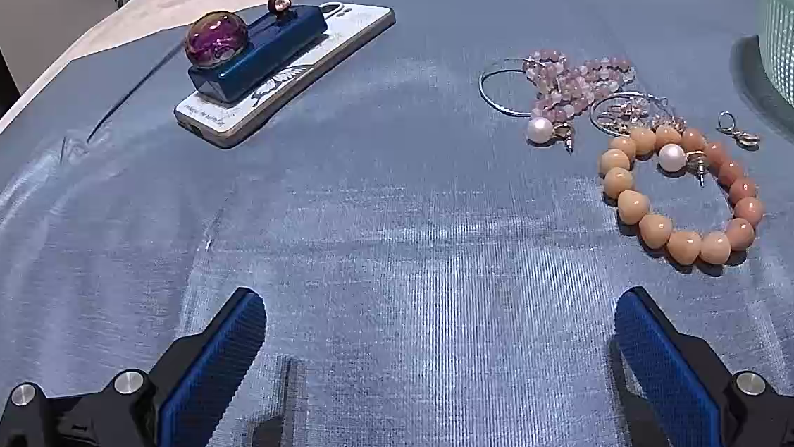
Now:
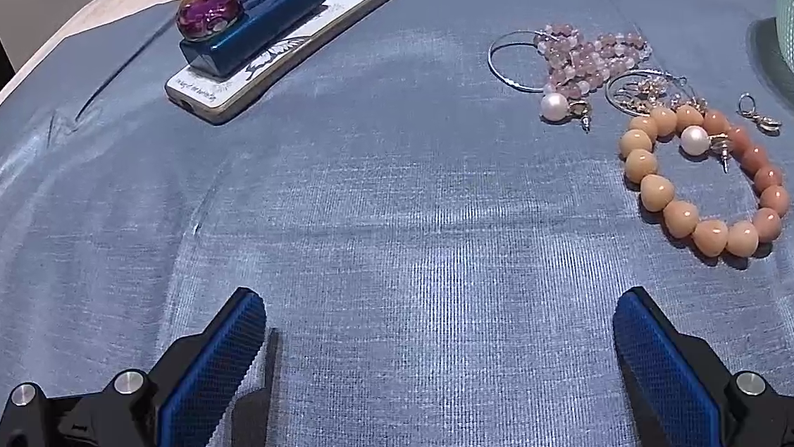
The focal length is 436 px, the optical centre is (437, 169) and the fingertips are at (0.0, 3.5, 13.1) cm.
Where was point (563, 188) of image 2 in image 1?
[546, 205]
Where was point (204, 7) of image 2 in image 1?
[212, 36]
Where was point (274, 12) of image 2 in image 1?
[278, 41]
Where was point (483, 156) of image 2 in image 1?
[473, 177]
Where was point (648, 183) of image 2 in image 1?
[625, 198]
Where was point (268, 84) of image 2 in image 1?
[273, 110]
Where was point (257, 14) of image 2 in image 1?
[262, 43]
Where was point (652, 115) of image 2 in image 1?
[632, 135]
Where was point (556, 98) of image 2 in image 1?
[542, 122]
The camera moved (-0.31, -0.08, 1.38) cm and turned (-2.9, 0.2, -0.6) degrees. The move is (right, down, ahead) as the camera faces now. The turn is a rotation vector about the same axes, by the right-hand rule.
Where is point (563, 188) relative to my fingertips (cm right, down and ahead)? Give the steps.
Match in image 1: (546, 205)
Lens distortion: small
Without the rotation = (546, 205) rotated by (2.9, -0.2, 0.6) degrees = (544, 184)
Parallax in x = 544 − 563 = -19 px
Pixels from centre = 544 − 437 = 107 px
Depth = (focal length × move right − pixels from centre × move ahead) ÷ parallax = (436 × (-0.31) − 107 × 1.38) ÷ (-19) = (-135.16 − 147.66) ÷ (-19) = -282.82 ÷ (-19) = 14.9 cm
Right of the camera = (x − centre x) × depth ÷ focal length = (563 − 437) × 14.9 ÷ 436 = 4.3 cm
Down from the camera = (y − centre y) × depth ÷ focal length = (188 − 169) × 14.9 ÷ 436 = 0.6 cm
From the fingertips = (right, down, depth) − fingertips = (4.3, 0.6, 14.9) − (0.0, 3.5, 13.1) = (4.3, -2.9, 1.8) cm
Between the fingers? no
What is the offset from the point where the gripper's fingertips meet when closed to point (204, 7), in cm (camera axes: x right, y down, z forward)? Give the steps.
Match in image 1: (212, 36)
Lens distortion: too large to triangulate
Depth ≈ 20.9 cm
Right of the camera ≈ -13.2 cm
Down from the camera ≈ -9.2 cm
From the fingertips = (right, down, depth) − fingertips = (-13.2, -9.2, 20.9) − (0.0, 3.5, 13.1) = (-13.2, -12.7, 7.8) cm
Between the fingers? no
